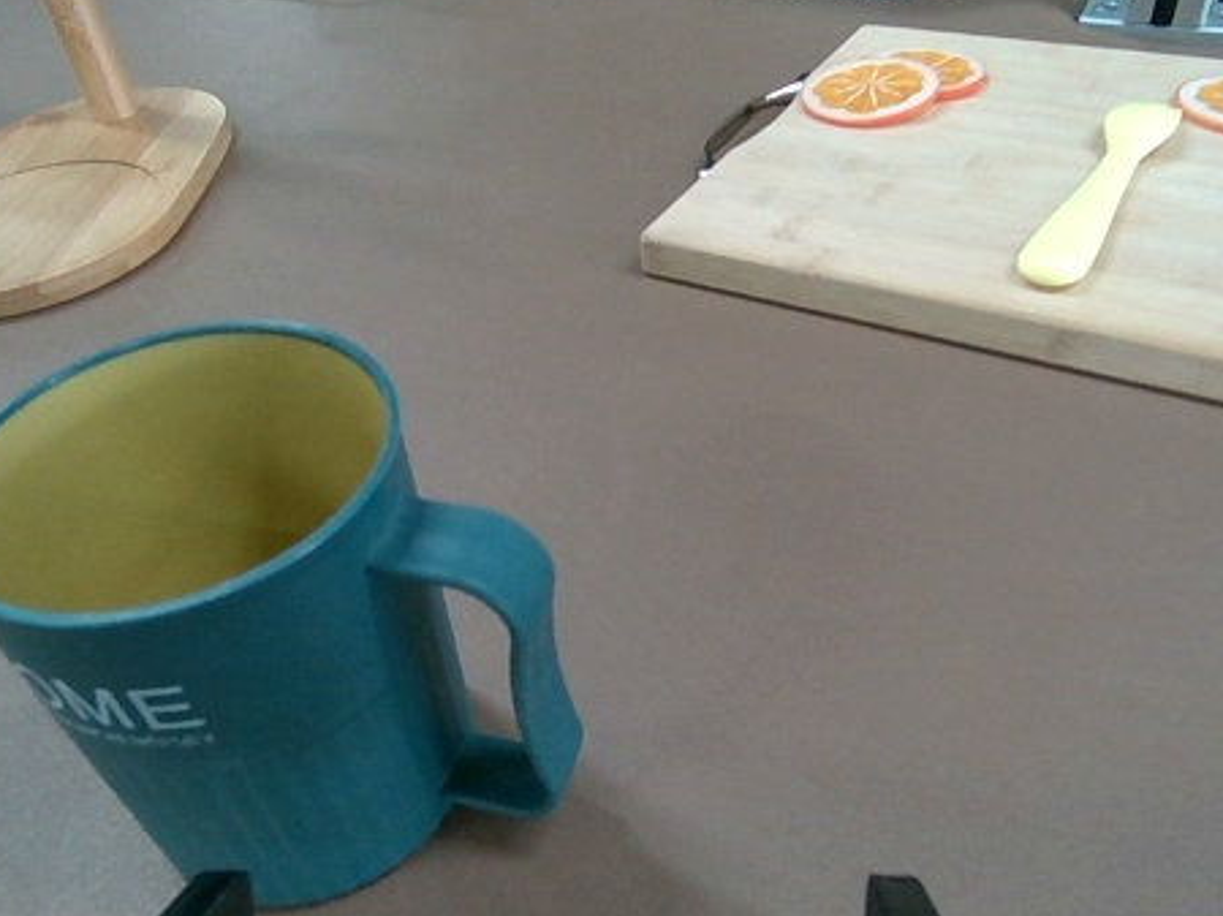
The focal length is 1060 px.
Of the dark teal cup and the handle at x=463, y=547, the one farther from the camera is the dark teal cup.
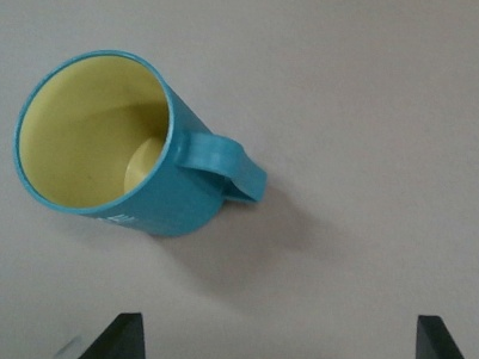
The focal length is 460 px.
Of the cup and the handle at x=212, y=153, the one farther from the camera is the cup.
